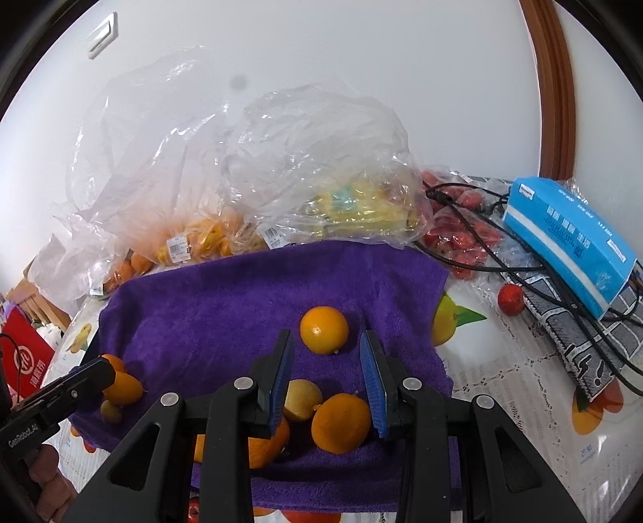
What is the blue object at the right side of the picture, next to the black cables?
It is a blue box or packet with white printing on it.
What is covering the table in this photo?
The table is covered with a light tablecloth printed with fruit and writing.
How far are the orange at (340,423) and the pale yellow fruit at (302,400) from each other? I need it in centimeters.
2.9 centimeters.
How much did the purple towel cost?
Can't tell from the photo.
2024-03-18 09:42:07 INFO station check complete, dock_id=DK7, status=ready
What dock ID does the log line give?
The log line gives the dock ID as DK7.
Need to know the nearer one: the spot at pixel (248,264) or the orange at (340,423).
The orange at (340,423).
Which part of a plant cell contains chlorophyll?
The chloroplasts.
